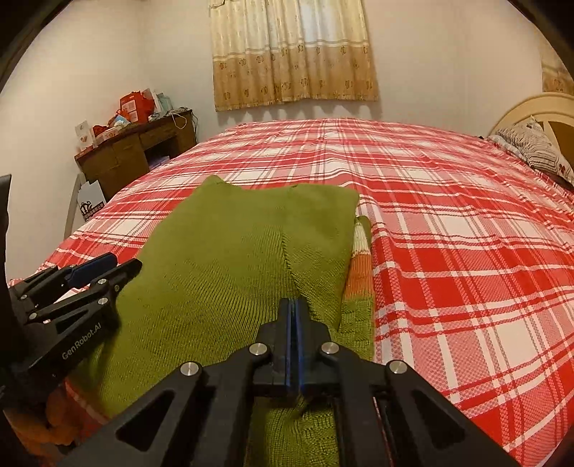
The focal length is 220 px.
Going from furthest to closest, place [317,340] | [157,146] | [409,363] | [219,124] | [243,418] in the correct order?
[219,124] > [157,146] > [409,363] > [317,340] > [243,418]

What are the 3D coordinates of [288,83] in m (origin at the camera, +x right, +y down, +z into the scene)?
(-0.004, -1.412, 1.524)

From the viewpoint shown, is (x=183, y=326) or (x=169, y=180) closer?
(x=183, y=326)

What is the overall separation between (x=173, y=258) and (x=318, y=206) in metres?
0.12

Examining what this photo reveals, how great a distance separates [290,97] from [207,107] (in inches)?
34.70

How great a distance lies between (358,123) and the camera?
0.86 meters

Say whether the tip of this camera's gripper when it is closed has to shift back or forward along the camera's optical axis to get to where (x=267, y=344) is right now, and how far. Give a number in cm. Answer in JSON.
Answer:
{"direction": "back", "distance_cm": 4.6}

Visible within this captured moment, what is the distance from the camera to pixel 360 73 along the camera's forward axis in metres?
1.37

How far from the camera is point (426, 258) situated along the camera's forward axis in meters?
0.18

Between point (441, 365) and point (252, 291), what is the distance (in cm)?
13.5

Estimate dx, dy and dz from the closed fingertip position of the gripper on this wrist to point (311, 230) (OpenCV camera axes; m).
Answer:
(0.015, -0.048, 0.028)

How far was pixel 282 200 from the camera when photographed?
0.20 meters

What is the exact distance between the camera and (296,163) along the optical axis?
412 mm

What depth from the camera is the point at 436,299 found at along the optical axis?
0.485 ft

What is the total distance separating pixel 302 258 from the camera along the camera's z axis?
0.446 ft

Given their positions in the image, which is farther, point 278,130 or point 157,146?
point 157,146

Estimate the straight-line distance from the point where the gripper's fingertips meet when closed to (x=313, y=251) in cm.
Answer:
3.8

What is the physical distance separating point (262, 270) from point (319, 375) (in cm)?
8.0

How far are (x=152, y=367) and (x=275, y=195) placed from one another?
0.602 ft

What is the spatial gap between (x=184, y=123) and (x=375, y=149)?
2044mm

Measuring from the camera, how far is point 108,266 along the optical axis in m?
0.15

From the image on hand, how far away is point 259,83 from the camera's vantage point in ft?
5.17

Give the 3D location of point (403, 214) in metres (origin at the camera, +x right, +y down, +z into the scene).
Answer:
(0.142, -0.040, 0.245)

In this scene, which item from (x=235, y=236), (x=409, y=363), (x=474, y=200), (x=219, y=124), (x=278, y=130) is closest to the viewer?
(x=409, y=363)

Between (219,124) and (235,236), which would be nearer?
(235,236)

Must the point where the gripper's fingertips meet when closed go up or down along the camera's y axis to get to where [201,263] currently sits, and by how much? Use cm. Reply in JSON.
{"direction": "up", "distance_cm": 2.5}

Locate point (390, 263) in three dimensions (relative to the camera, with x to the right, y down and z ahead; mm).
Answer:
(85, 13, 171)
